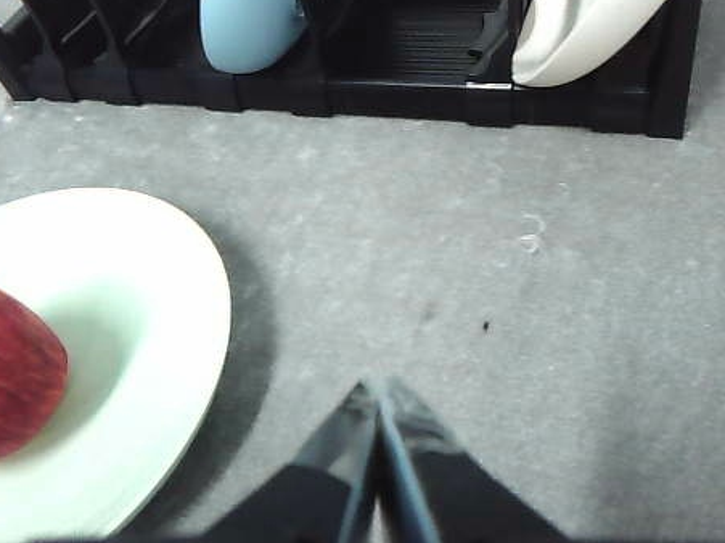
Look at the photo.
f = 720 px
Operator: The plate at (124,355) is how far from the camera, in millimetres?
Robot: approx. 316 mm
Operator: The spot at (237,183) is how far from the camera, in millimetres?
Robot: approx. 377 mm
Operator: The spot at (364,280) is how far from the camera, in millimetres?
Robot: approx. 320 mm
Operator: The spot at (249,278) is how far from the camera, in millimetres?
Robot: approx. 336 mm
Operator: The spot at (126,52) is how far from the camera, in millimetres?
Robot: approx. 420 mm
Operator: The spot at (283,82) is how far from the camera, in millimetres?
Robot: approx. 386 mm
